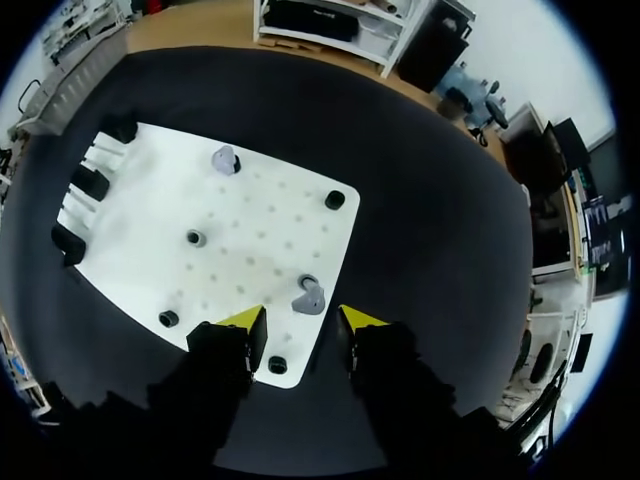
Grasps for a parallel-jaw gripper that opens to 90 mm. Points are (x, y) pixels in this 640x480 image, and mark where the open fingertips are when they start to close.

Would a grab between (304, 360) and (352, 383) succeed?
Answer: No

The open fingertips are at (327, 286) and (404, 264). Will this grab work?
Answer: No

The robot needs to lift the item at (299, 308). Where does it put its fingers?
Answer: [[254, 292], [348, 304]]

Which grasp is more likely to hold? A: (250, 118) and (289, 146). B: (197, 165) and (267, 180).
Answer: B

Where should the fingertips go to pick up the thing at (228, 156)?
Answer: [[212, 172], [246, 172]]

